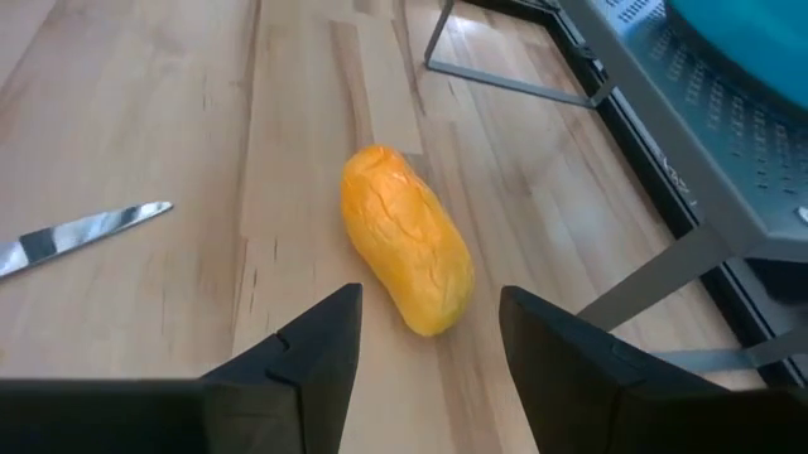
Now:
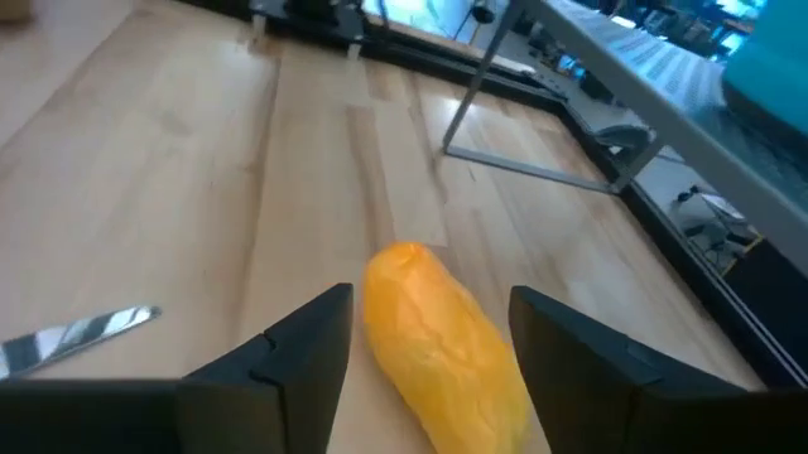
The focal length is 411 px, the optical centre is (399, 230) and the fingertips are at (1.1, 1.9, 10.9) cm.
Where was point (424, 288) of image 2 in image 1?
[390, 182]
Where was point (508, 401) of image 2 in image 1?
[454, 268]
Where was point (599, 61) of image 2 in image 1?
out of view
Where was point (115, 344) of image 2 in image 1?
[130, 234]
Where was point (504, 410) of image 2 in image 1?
[450, 275]
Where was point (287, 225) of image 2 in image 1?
[275, 135]
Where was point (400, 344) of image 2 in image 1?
[369, 227]
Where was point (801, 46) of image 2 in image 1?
out of view
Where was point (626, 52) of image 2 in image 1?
out of view
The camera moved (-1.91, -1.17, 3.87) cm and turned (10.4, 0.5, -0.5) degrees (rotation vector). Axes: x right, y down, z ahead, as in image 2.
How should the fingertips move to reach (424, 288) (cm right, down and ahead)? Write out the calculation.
In image 1: (390, 182)
Lens distortion: small
With the camera's turn undone = (390, 182) rotated by (-10.4, -0.5, 0.5) degrees = (387, 257)
Shift in x = 387 - 424 = -37 px
Pixels from centre = 387 - 399 = -12 px
Depth = (focal length × move right - pixels from centre × move ahead) / shift = (411 × (-1.91) - (-12) × 3.87) / (-37) = (-785.01 - (-46.44)) / (-37) = -738.57 / (-37) = 20.0 cm
Right of the camera = (x - centre x) × depth / focal length = (424 - 399) × 20.0 / 411 = 1.2 cm
Down from the camera = (y - centre y) × depth / focal length = (288 - 230) × 20.0 / 411 = 2.8 cm
From the fingertips = (right, down, depth) - fingertips = (1.2, 2.8, 20.0) - (1.1, 1.9, 10.9) = (0.1, 0.9, 9.1) cm
Between the fingers? no
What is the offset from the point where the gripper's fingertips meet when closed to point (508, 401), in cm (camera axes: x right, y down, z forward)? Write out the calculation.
In image 1: (454, 268)
Lens distortion: small
With the camera's turn undone = (454, 268) rotated by (-10.4, -0.5, 0.5) degrees = (451, 346)
Shift in x = 451 - 508 = -57 px
Pixels from centre = 451 - 399 = 52 px
Depth = (focal length × move right - pixels from centre × move ahead) / shift = (411 × (-1.91) - 52 × 3.87) / (-57) = (-785.01 - 201.24) / (-57) = -986.25 / (-57) = 17.3 cm
Right of the camera = (x - centre x) × depth / focal length = (508 - 399) × 17.3 / 411 = 4.6 cm
Down from the camera = (y - centre y) × depth / focal length = (401 - 230) × 17.3 / 411 = 7.2 cm
From the fingertips = (right, down, depth) - fingertips = (4.6, 7.2, 17.3) - (1.1, 1.9, 10.9) = (3.5, 5.3, 6.4) cm
Between the fingers? no
